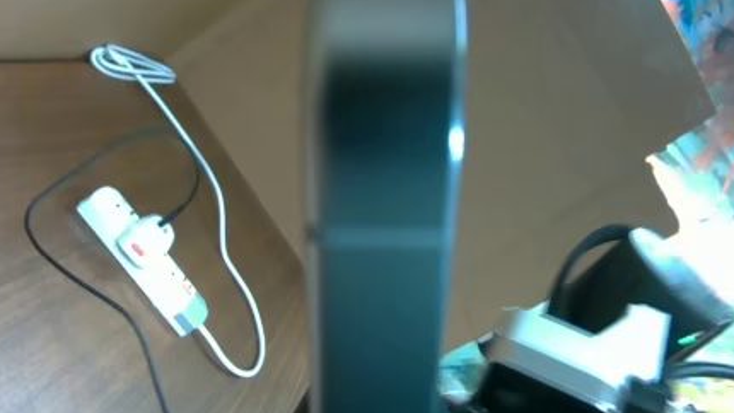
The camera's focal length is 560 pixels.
Which is further into the scene, the phone located at 383,226 or the point at 543,24? Answer: point at 543,24
The point at 721,261 is how far from the camera in cm? Answer: 250
depth of the point at 48,77
I need it in cm. Answer: 72
Work out whether the point at 156,74 or the point at 726,410 is the more distant one. Answer: point at 726,410
From where this photo was taken, how far away is the point at 688,236 in cm? Answer: 249
